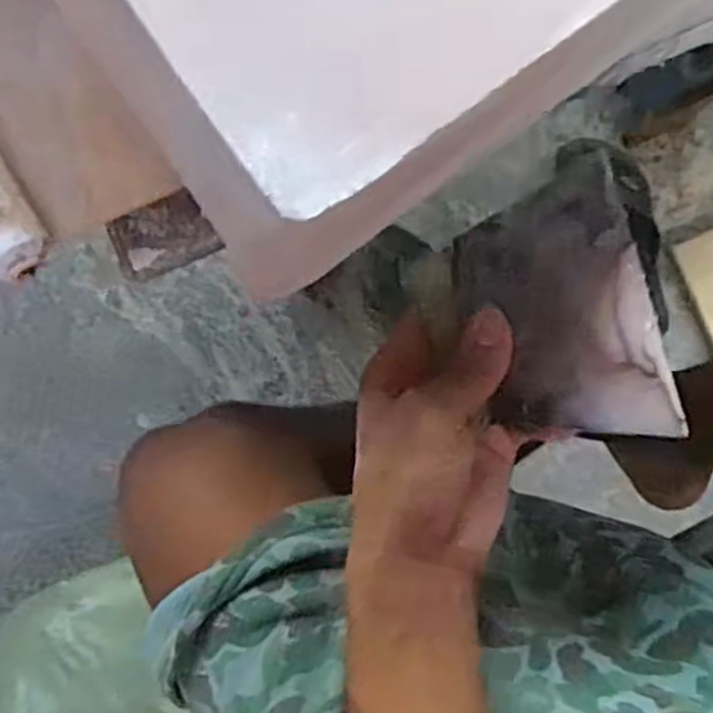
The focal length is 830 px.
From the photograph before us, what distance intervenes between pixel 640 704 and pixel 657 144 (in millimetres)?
888

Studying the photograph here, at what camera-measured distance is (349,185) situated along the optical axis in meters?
0.281

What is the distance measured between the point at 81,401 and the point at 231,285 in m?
0.301

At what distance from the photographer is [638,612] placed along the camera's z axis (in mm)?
461

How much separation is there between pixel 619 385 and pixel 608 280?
1.68 inches

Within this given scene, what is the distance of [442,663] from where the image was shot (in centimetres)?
36.4

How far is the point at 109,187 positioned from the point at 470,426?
23.6 cm

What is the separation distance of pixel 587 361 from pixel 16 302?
39.57 inches

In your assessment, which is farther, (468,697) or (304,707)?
(304,707)

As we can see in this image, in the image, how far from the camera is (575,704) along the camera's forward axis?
1.311ft

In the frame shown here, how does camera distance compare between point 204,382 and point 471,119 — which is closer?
point 471,119

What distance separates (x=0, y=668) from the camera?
3.292ft

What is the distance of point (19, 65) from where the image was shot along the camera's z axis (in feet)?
1.439

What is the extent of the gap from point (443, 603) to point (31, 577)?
1.007 metres

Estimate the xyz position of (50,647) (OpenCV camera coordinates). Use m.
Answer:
(-0.362, 0.344, 0.969)

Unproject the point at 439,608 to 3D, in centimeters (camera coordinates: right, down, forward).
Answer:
(3.4, 10.7, 36.6)

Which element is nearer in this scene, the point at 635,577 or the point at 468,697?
the point at 468,697

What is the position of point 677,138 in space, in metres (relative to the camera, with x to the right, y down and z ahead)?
(0.412, -0.284, 1.113)

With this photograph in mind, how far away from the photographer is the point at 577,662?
0.429 meters

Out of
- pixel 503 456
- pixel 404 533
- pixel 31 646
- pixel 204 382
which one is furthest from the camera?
pixel 204 382

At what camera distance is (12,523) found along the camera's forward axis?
122.2 cm

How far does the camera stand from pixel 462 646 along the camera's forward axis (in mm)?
370

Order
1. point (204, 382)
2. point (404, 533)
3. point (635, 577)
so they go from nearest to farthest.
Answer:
point (404, 533) → point (635, 577) → point (204, 382)
